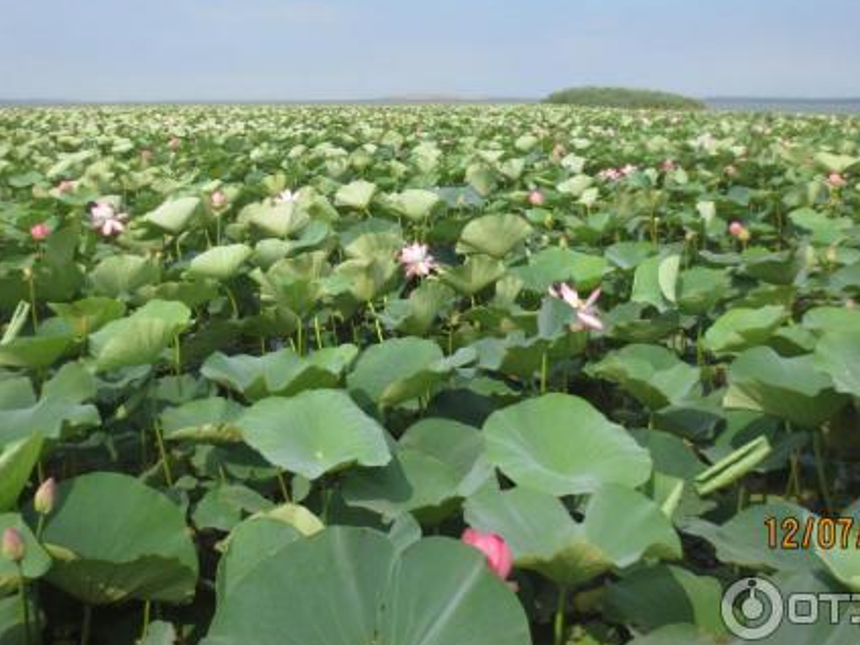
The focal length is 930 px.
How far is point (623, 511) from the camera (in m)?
1.910
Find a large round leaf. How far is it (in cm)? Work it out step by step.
Location: (564, 446)
Edges: (482, 430), (651, 464)
Span in the image = sqrt((651 - 482)^2 + (464 - 430)^2) = 172 px
True span: about 43.2 cm
Distance = focal length * true span / span in the image = 930 * 43.2 / 172 = 233.6 cm
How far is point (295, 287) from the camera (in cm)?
334.3
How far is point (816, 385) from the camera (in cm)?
243.7
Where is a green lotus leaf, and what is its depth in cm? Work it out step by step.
Location: (570, 538)
Edges: (466, 519), (680, 544)
Span in the image = sqrt((680 - 466)^2 + (544 - 519)^2) = 215 px
True span: about 43.8 cm
Distance = focal length * true span / span in the image = 930 * 43.8 / 215 = 189.5 cm
